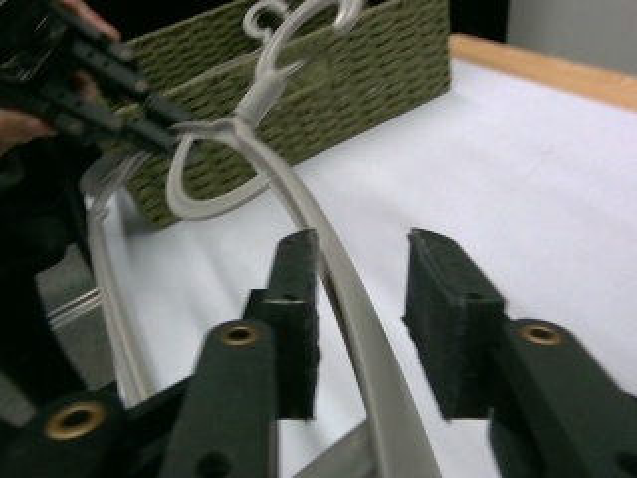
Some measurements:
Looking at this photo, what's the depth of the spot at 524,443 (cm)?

~6.2 centimetres.

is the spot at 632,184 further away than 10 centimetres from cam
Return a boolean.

True

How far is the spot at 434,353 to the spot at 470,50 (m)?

~0.632 metres.

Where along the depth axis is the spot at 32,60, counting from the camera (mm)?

~250 millimetres.

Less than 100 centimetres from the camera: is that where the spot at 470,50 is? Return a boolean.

True

